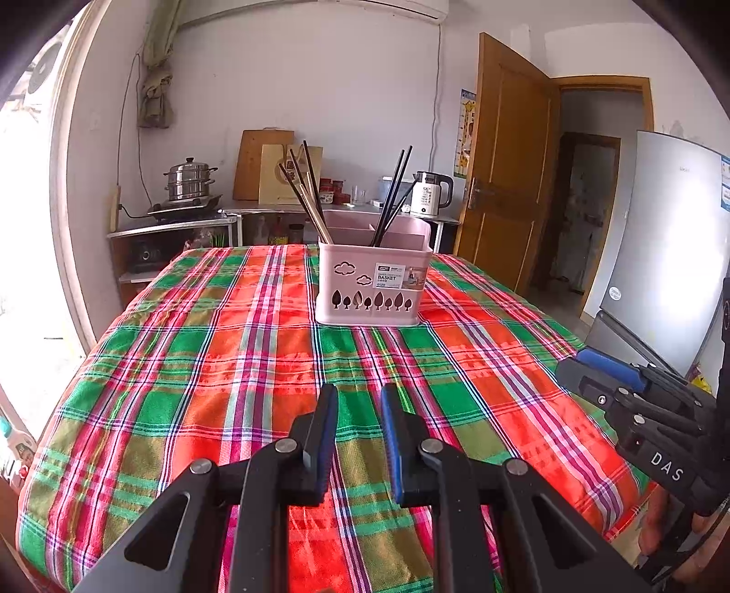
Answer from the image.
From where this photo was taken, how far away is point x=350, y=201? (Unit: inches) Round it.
60 inches.
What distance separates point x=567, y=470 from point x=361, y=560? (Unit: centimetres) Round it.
20 centimetres.
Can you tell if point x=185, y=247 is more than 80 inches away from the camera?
No.
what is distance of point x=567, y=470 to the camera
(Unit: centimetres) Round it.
18 centimetres.
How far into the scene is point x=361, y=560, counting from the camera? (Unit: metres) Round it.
0.13 metres.
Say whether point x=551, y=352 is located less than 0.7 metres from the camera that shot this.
Yes.
